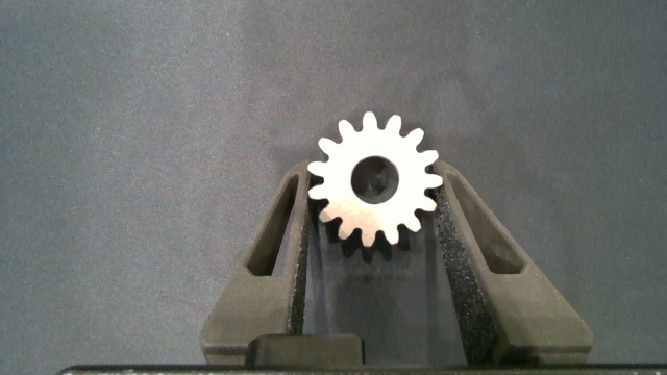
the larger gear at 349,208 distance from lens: 10.7 cm
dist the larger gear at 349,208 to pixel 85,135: 10.4 cm
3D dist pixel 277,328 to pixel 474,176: 9.4 cm
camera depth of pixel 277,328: 6.6 cm
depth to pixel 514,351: 6.4 cm
